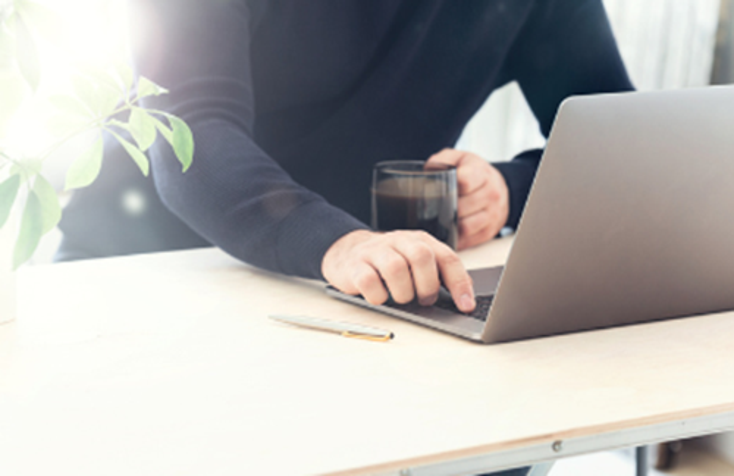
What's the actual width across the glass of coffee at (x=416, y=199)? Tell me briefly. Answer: 8 cm, roughly.
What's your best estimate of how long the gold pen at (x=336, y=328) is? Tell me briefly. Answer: Around 12 cm, longest side.
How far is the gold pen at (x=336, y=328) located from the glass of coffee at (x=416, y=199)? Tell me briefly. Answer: Best guess: 28 cm.
